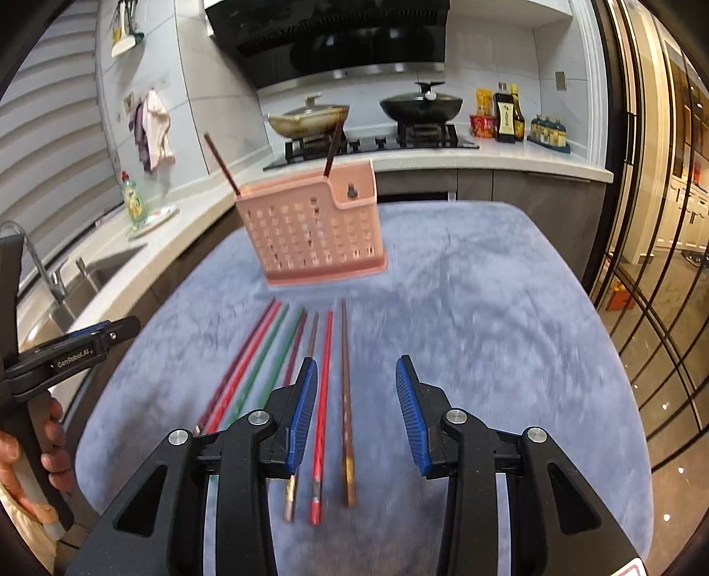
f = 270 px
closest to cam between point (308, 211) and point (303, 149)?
Point (308, 211)
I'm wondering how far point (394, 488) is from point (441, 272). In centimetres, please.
27.2 cm
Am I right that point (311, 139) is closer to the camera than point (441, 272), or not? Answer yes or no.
No
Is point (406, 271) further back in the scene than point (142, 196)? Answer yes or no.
No
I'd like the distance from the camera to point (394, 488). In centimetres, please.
16.7 cm
